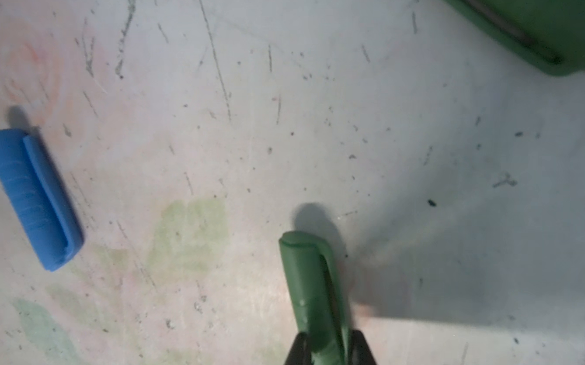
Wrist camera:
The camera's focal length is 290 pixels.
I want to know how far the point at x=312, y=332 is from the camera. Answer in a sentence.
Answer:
Looking through the camera, the point at x=312, y=332 is about 9.8 cm away.
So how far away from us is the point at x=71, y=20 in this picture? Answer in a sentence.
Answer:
Seen from the camera, the point at x=71, y=20 lies at a depth of 11.7 cm.
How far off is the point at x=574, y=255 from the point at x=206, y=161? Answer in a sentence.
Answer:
Between the point at x=206, y=161 and the point at x=574, y=255, the distance is 11.9 cm.
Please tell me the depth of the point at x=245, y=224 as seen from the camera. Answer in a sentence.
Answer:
The camera is separated from the point at x=245, y=224 by 11.2 cm.
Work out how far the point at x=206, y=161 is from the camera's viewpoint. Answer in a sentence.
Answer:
The point at x=206, y=161 is at a depth of 11.1 cm.
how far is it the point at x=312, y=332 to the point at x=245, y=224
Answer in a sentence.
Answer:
The 3D distance between the point at x=312, y=332 and the point at x=245, y=224 comes to 4.2 cm.
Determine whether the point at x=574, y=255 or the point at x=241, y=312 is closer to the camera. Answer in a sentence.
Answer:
The point at x=574, y=255 and the point at x=241, y=312 differ in depth, and the closer of them is the point at x=574, y=255.
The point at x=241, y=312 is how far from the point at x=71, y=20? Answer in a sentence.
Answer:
The point at x=71, y=20 and the point at x=241, y=312 are 12.1 cm apart.
